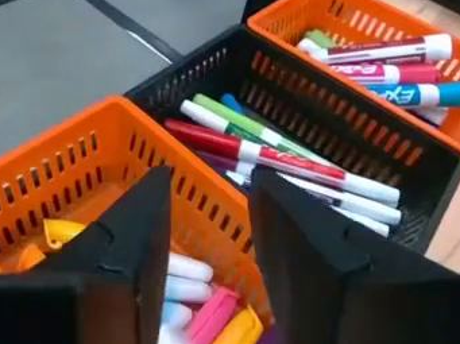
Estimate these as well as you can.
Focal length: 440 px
Would moving the gripper 2 inches in its pointing direction leave it still before the markers seen at x=279, y=157? (yes/no)
=> yes
The markers seen at x=279, y=157 — left of the gripper or not? (yes/no)
=> no
